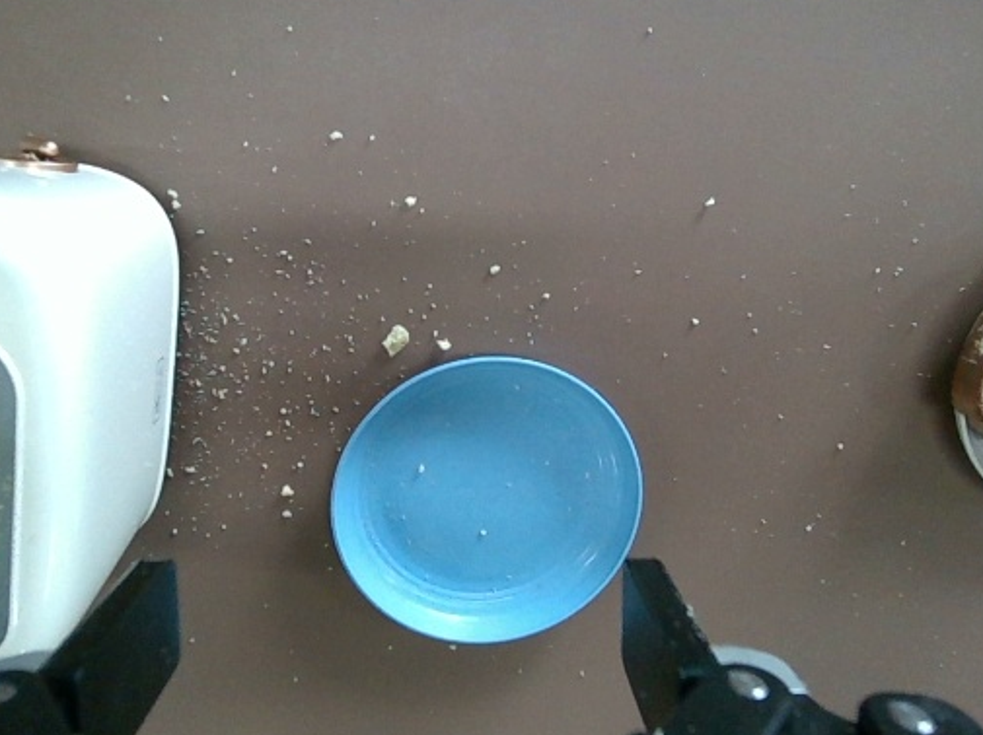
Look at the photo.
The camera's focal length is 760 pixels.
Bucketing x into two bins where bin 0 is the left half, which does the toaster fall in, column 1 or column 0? column 0
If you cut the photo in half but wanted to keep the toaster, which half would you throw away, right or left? right
